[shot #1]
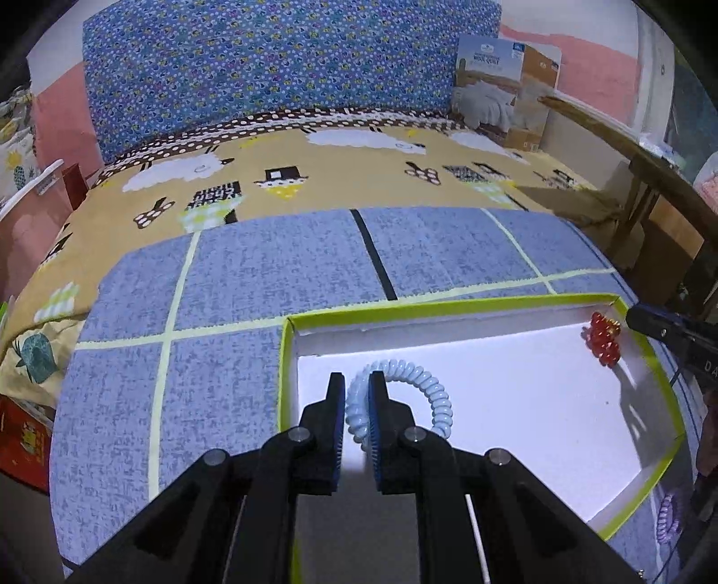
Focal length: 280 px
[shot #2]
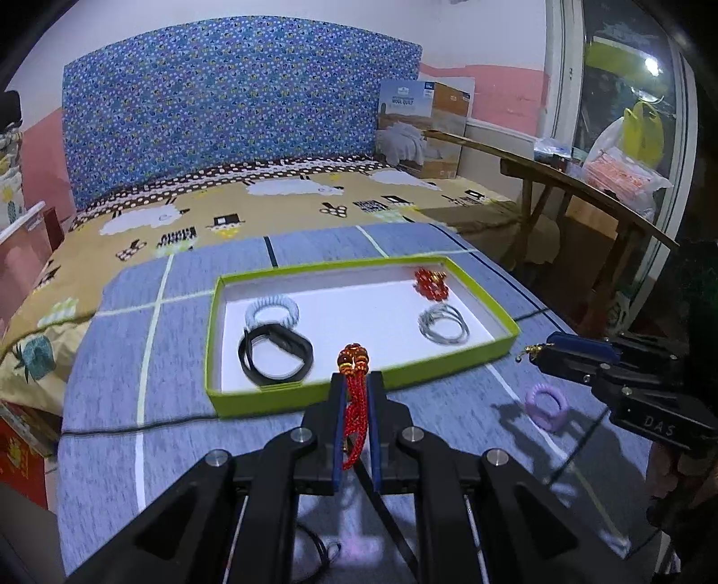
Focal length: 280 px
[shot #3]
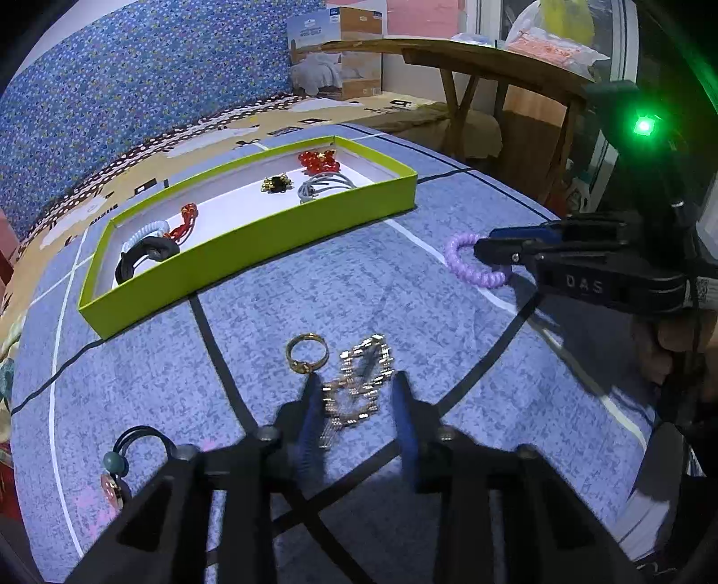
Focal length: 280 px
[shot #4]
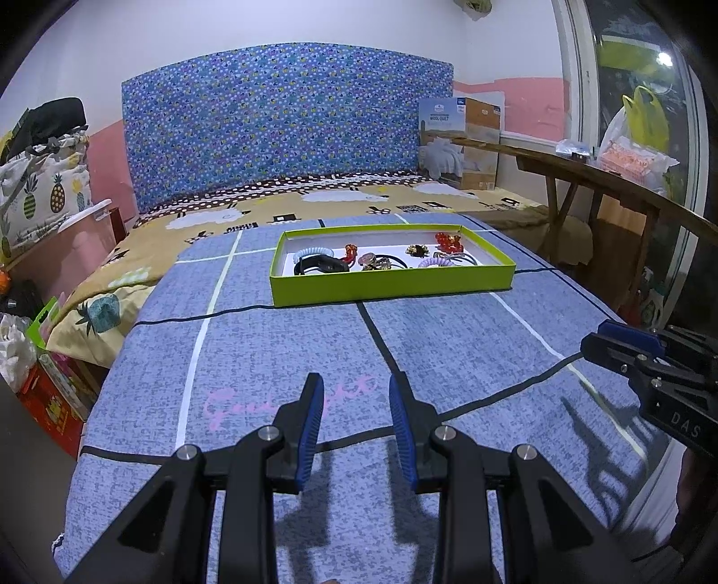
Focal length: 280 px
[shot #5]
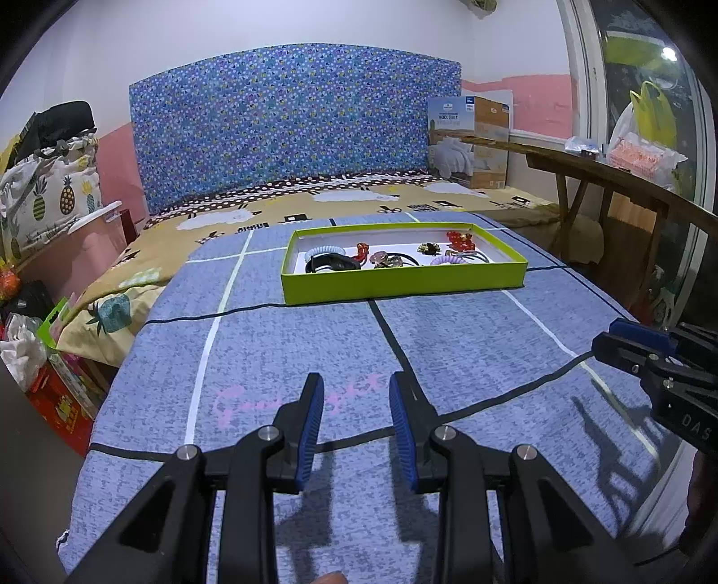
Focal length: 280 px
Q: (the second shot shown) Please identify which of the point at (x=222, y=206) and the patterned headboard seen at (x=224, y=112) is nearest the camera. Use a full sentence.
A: Measured from the camera, the closer of the point at (x=222, y=206) and the patterned headboard seen at (x=224, y=112) is the point at (x=222, y=206).
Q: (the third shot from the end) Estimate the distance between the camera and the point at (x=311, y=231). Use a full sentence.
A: The point at (x=311, y=231) is at a depth of 185 mm.
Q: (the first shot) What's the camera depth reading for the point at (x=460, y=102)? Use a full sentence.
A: The distance between the lens and the point at (x=460, y=102) is 989 mm.
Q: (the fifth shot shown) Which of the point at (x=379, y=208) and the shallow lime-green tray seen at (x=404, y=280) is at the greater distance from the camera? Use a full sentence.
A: Ranking the point at (x=379, y=208) and the shallow lime-green tray seen at (x=404, y=280) by depth, the farther comes out as the point at (x=379, y=208).
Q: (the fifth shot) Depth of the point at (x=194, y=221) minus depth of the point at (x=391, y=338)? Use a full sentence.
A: The point at (x=194, y=221) sits deeper in the scene than the point at (x=391, y=338), by 672 mm.
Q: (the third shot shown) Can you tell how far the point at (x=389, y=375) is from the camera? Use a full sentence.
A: In camera coordinates, the point at (x=389, y=375) has a depth of 128 mm.
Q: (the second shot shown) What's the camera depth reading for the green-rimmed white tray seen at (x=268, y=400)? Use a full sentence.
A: Measured from the camera, the green-rimmed white tray seen at (x=268, y=400) is 175 mm away.
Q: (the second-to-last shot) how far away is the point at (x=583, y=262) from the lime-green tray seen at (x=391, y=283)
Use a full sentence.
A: distance from the lime-green tray seen at (x=391, y=283) to the point at (x=583, y=262) is roughly 1181 mm
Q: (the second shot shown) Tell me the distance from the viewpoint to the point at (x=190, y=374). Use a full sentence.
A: Seen from the camera, the point at (x=190, y=374) lies at a depth of 204 mm.
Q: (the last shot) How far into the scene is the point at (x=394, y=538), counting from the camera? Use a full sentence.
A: The estimated depth of the point at (x=394, y=538) from the camera is 97 mm.
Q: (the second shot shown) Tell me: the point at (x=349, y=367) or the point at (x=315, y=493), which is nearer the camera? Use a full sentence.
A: Measured from the camera, the closer of the point at (x=349, y=367) and the point at (x=315, y=493) is the point at (x=315, y=493).
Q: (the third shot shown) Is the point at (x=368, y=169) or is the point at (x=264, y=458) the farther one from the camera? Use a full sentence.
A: Of the pair the point at (x=368, y=169) and the point at (x=264, y=458), the one farther out is the point at (x=368, y=169).
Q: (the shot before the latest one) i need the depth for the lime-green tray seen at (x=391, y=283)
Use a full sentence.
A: The lime-green tray seen at (x=391, y=283) has a depth from the camera of 273 mm.
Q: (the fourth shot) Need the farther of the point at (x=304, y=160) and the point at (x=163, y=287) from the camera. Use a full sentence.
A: Comparing the point at (x=163, y=287) and the point at (x=304, y=160), the more distant object is the point at (x=304, y=160).
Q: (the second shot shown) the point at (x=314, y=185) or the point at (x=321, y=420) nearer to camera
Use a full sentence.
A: Out of the point at (x=314, y=185) and the point at (x=321, y=420), closest to the camera is the point at (x=321, y=420).
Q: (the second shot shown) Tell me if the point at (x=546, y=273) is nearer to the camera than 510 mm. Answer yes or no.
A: No.
